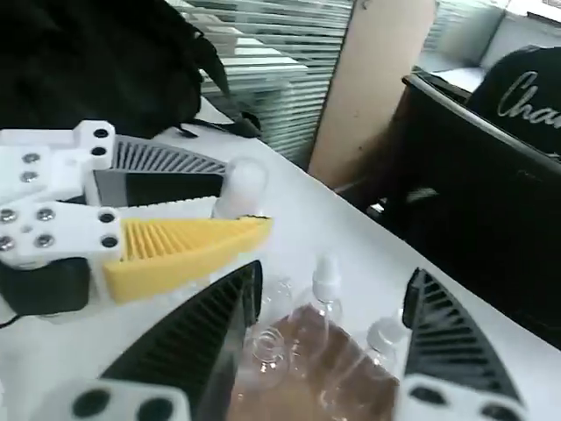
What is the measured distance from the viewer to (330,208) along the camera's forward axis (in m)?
0.586

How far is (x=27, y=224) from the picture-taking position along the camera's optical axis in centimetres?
12.9

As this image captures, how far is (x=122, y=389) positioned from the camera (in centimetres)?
7.8

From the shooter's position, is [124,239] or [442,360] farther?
[124,239]

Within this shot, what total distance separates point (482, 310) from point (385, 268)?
0.121 meters

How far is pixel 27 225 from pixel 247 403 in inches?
10.36

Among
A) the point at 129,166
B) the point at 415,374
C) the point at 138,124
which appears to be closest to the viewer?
the point at 415,374

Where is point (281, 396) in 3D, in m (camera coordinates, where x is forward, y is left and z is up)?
(0.342, -0.005, -0.162)

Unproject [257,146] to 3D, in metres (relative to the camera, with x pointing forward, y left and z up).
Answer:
(0.686, 0.032, 0.103)

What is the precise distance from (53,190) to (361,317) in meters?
0.364

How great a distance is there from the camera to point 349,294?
46.1 centimetres

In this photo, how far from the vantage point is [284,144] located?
1.195m

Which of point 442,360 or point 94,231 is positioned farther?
point 94,231

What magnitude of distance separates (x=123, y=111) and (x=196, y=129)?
136 millimetres

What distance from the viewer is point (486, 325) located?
1.516ft

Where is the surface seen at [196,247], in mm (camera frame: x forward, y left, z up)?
(154, 31, -16)

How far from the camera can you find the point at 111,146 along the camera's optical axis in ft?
0.547

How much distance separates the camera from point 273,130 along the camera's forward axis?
1.137 metres

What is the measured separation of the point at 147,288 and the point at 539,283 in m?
0.553

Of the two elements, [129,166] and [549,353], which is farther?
[549,353]

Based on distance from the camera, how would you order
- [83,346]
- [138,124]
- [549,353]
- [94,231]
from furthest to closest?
[138,124]
[549,353]
[83,346]
[94,231]

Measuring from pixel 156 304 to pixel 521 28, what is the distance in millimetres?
2004

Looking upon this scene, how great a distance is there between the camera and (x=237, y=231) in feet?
0.555
